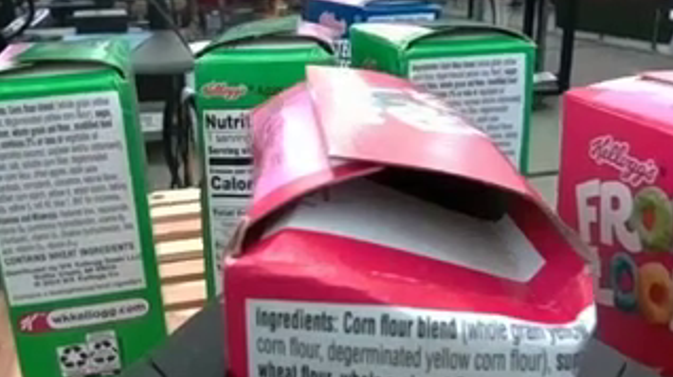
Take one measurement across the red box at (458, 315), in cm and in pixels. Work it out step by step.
Real size ≈ 3.8 cm
Edges: (225, 315), (595, 315)
Size in the image = 595 − 225 = 370 px
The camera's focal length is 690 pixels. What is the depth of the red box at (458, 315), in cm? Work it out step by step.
Distance from the camera = focal length × real size ÷ size in the image = 690 × 3.8 ÷ 370 = 7.1 cm
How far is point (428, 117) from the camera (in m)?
0.094
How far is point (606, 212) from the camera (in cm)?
13.0
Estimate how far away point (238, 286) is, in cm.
7.2
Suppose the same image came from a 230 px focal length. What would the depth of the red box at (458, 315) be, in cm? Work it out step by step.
Distance from the camera = focal length × real size ÷ size in the image = 230 × 3.8 ÷ 370 = 2.4 cm
